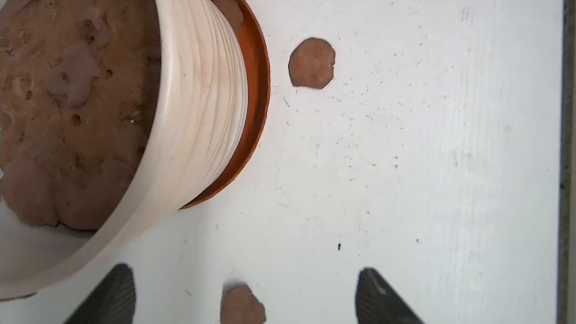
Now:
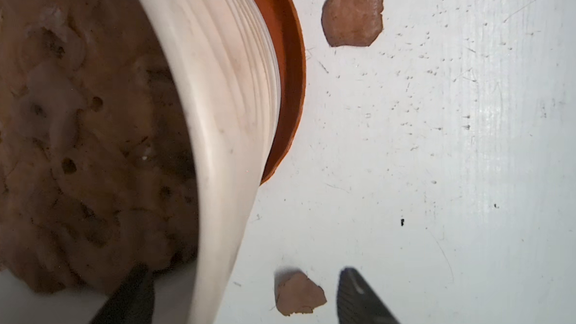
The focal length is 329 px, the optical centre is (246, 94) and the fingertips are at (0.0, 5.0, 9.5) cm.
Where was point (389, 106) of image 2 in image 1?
[334, 140]
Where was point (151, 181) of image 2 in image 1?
[133, 139]
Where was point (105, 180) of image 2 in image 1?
[100, 133]
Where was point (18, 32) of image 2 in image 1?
[66, 22]
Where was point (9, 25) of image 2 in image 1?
[61, 18]
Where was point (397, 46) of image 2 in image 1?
[343, 93]
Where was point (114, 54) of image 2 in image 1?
[127, 42]
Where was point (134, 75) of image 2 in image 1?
[138, 57]
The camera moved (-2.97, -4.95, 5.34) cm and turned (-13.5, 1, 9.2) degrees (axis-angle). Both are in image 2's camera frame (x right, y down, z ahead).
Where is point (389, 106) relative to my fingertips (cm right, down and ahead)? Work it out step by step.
In image 1: (334, 140)
Lens distortion: small
Corrected for the turn = (334, 140) rotated by (13.5, -1, -9.2) degrees = (328, 48)
Shift in x = 328 - 389 = -61 px
Pixels from centre = 328 - 246 = 82 px
Depth = (focal length · move right - pixels from centre · move ahead) / shift = (329 · (-2.97) - 82 · 5.34) / (-61) = (-977.13 - 437.88) / (-61) = -1415.01 / (-61) = 23.2 cm
Right of the camera = (x - centre x) · depth / focal length = (389 - 246) · 23.2 / 329 = 10.1 cm
Down from the camera = (y - centre y) · depth / focal length = (106 - 94) · 23.2 / 329 = 0.8 cm
From the fingertips = (right, down, depth) - fingertips = (10.1, 0.8, 23.2) - (0.0, 5.0, 9.5) = (10.1, -4.2, 13.7) cm
Between the fingers? no
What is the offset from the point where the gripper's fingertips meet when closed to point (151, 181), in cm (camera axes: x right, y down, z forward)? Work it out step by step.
In image 1: (133, 139)
Lens distortion: small
Corrected for the turn = (133, 139) rotated by (13.5, -1, -9.2) degrees = (130, 79)
Shift in y = 79 - 181 = -102 px
Pixels from centre = 79 - 94 = -15 px
Depth = (focal length · move down - pixels from centre · move ahead) / shift = (329 · (-4.95) - (-15) · 5.34) / (-102) = (-1628.55 - (-80.1)) / (-102) = -1548.45 / (-102) = 15.2 cm
Right of the camera ≈ -4.4 cm
Down from the camera ≈ 3.8 cm
From the fingertips = (right, down, depth) - fingertips = (-4.4, 3.8, 15.2) - (0.0, 5.0, 9.5) = (-4.4, -1.2, 5.7) cm
Between the fingers? no
